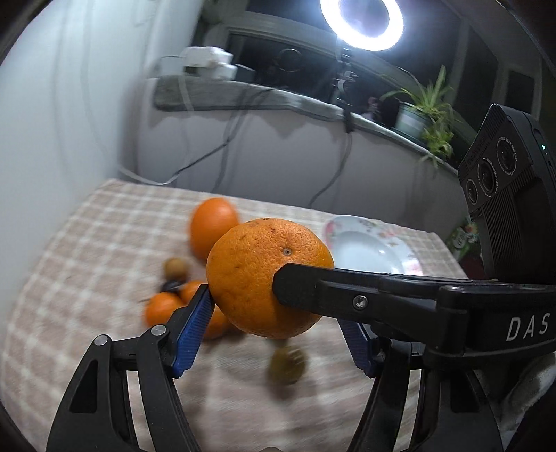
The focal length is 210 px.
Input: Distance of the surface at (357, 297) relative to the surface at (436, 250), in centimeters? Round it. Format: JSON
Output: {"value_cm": 51}
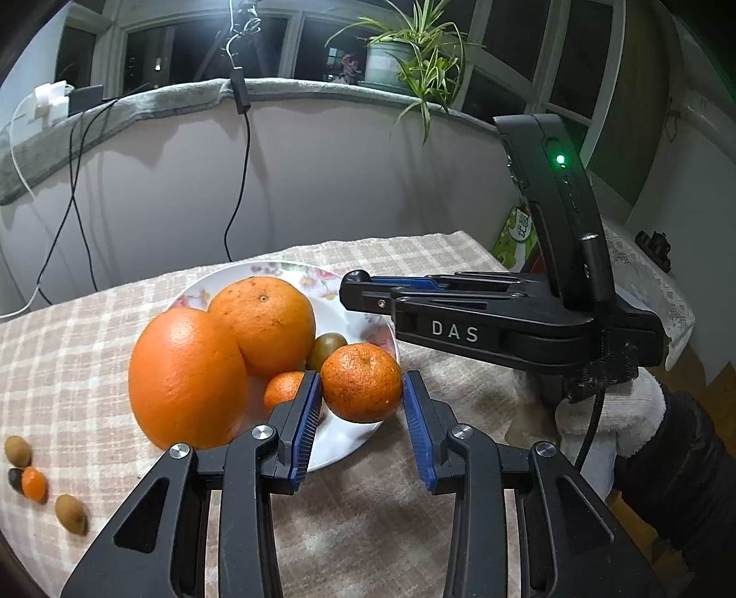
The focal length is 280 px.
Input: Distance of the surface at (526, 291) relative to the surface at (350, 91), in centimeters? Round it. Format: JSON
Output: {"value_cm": 39}
